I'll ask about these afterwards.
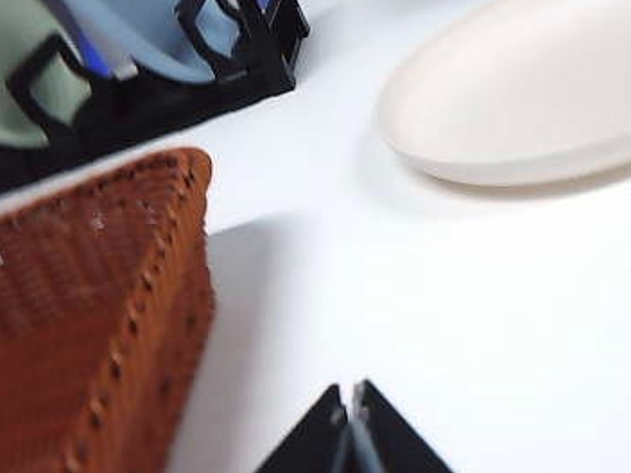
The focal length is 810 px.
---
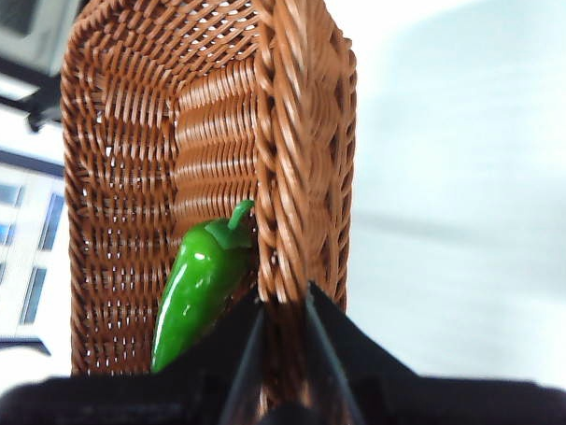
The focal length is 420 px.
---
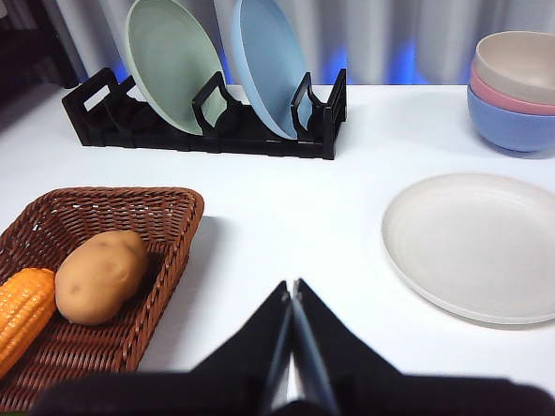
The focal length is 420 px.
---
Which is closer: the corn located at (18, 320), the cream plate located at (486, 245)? The corn.
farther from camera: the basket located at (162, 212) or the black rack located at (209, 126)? The black rack.
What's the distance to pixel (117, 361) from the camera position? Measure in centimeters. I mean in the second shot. Approximately 24.9 centimetres.
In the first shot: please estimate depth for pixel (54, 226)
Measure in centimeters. Approximately 39.9 centimetres.
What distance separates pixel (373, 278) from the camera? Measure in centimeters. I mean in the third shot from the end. Approximately 35.1 centimetres.
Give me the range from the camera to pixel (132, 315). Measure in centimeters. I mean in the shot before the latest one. Approximately 25.6 centimetres.
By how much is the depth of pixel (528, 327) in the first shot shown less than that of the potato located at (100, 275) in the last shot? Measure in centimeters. 7.9 centimetres.
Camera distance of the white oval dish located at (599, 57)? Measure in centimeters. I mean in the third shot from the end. Approximately 41.3 centimetres.
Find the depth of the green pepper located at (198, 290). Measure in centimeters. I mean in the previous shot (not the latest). Approximately 19.1 centimetres.
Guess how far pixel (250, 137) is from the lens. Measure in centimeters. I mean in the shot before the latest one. Approximately 22.5 centimetres.
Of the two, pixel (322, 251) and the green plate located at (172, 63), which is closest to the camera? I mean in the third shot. Pixel (322, 251).
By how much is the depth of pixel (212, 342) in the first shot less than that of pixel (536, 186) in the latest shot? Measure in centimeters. 8.1 centimetres.
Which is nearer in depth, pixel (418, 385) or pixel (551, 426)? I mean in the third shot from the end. Pixel (551, 426).
